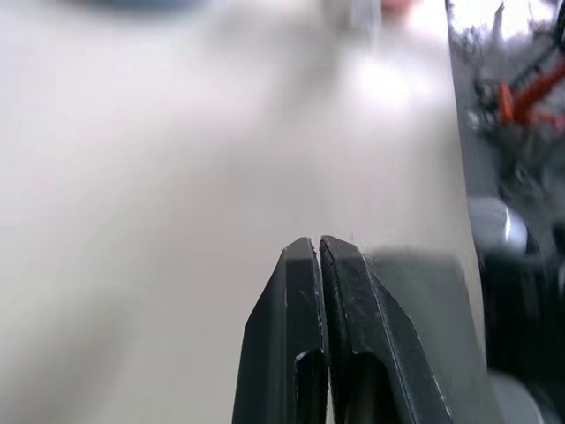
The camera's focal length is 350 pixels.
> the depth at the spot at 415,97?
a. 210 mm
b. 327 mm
b
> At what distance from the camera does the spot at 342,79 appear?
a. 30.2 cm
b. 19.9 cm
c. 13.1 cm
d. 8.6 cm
a
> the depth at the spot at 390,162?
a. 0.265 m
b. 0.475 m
a
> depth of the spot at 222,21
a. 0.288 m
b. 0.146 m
a
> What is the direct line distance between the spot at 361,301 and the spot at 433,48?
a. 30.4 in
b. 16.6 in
b
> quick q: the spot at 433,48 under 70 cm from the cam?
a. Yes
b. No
a
